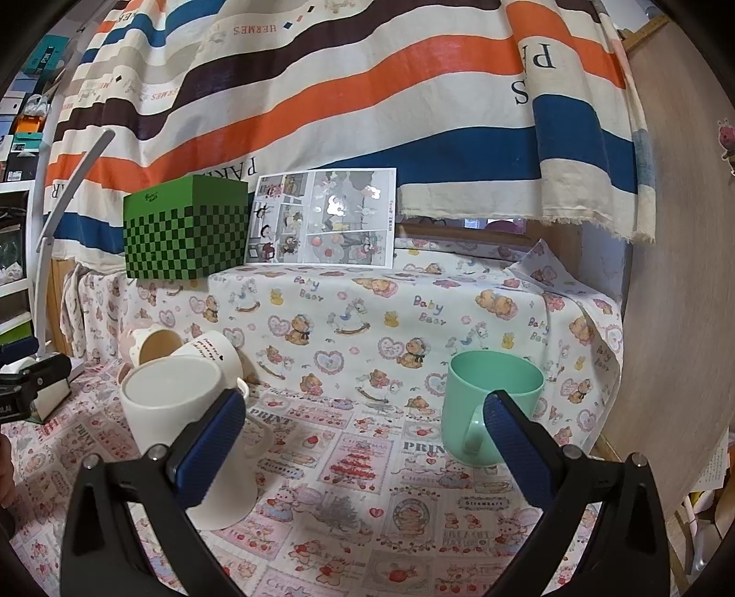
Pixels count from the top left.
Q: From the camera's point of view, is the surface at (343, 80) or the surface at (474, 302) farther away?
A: the surface at (343, 80)
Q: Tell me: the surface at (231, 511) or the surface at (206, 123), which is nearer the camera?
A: the surface at (231, 511)
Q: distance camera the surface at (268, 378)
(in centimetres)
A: 34.7 centimetres
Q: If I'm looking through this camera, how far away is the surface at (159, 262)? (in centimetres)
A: 30.7 centimetres
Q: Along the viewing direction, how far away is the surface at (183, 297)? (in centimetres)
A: 33.7 centimetres
